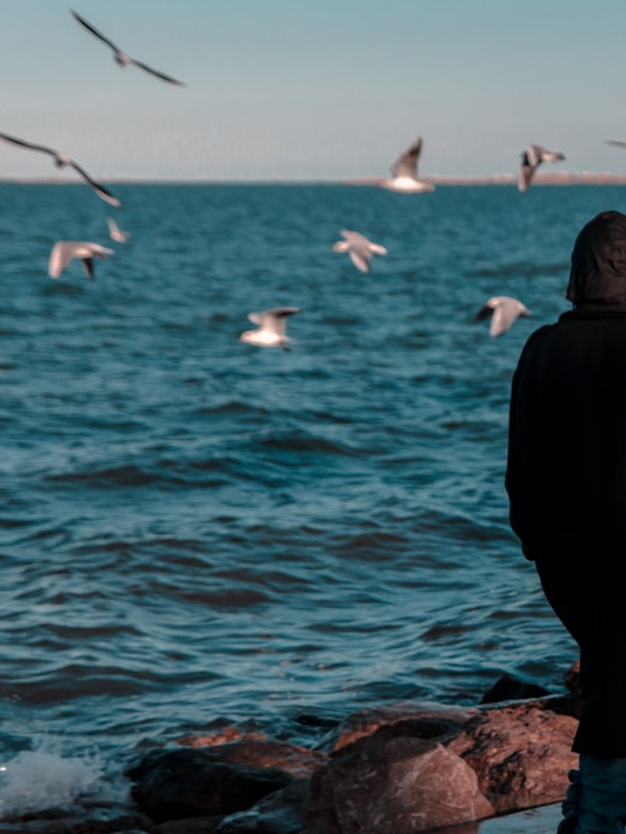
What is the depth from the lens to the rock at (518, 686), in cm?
723.4
